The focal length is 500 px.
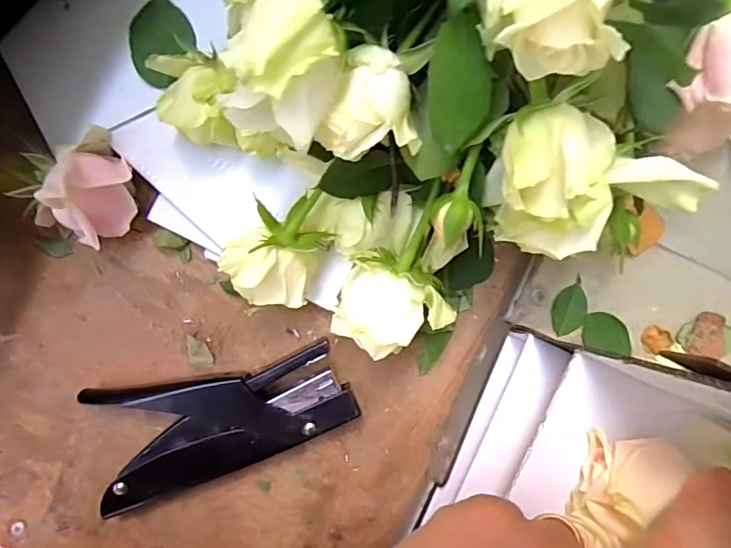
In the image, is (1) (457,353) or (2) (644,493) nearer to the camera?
(2) (644,493)

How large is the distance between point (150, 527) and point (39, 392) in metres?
0.105

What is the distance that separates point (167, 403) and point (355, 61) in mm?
207

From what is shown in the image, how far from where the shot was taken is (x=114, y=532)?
298 millimetres

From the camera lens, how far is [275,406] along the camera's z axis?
28.3 cm

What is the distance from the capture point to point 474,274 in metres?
0.314

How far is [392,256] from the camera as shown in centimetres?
28.0

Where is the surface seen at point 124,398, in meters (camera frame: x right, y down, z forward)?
(-0.137, 0.071, 0.280)

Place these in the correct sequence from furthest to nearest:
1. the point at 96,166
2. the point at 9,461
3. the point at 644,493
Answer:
the point at 9,461 > the point at 96,166 > the point at 644,493

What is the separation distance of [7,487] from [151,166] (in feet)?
0.686

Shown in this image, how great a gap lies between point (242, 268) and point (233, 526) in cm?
16.5

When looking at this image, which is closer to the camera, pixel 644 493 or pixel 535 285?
pixel 644 493

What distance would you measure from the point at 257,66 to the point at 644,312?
0.255 meters

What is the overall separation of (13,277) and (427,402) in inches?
10.04

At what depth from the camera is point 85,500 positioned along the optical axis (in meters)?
0.292

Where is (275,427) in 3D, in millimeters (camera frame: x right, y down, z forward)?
(-51, 86, 280)

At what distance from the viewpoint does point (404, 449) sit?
31.1 cm

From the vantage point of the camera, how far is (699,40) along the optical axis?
22.9 centimetres

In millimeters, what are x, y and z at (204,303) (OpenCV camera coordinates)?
(-97, 18, 299)

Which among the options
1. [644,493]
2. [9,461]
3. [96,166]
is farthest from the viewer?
[9,461]

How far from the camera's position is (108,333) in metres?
0.294

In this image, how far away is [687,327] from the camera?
0.986ft
